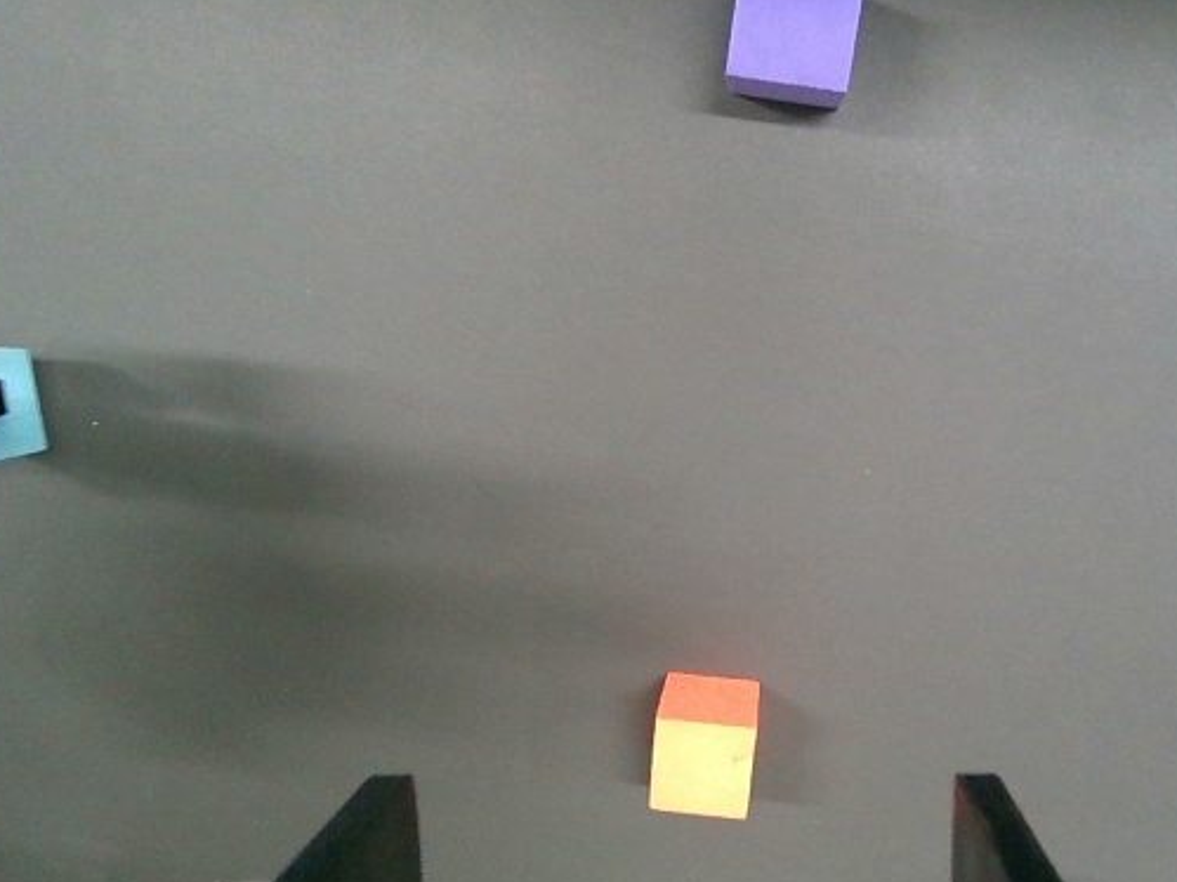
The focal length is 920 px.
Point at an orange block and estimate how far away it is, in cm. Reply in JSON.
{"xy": [704, 746], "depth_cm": 54.6}
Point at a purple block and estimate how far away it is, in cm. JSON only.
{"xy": [793, 27], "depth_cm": 44.5}
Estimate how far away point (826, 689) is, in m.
0.590
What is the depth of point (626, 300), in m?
0.535
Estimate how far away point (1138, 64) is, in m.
0.490
